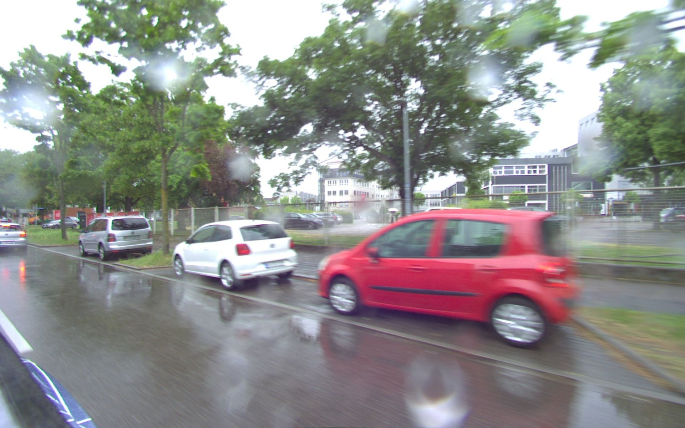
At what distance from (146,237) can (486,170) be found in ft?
50.9

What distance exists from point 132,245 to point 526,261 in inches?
540

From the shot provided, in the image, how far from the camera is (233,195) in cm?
2265

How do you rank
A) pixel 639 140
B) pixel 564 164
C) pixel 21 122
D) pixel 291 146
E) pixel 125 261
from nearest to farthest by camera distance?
pixel 125 261 → pixel 291 146 → pixel 21 122 → pixel 639 140 → pixel 564 164

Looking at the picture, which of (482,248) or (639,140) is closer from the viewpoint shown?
(482,248)

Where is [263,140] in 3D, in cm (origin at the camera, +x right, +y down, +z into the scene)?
(-235, -222, 1128)

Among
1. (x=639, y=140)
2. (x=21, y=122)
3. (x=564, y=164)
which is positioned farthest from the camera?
(x=564, y=164)

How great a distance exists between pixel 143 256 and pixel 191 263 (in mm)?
5567

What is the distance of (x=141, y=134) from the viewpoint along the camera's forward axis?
24.5 meters

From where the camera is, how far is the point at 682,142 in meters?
18.8

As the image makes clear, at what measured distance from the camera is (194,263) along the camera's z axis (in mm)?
8479

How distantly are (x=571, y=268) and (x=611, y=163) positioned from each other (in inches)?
1068

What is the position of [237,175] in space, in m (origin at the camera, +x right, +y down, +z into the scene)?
(-6.34, -2.31, 22.70)

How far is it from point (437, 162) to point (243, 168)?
13.9 m

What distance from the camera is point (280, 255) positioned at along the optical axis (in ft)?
25.7

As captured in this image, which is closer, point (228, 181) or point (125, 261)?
point (125, 261)

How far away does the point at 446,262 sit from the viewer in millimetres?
4537

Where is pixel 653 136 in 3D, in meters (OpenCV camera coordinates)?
(17.81, -4.17, 20.04)

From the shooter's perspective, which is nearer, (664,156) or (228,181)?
(228,181)

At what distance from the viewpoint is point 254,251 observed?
7.39 m

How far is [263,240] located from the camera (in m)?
7.55

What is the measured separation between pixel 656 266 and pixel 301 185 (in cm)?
1221

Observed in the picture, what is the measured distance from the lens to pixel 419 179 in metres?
14.9
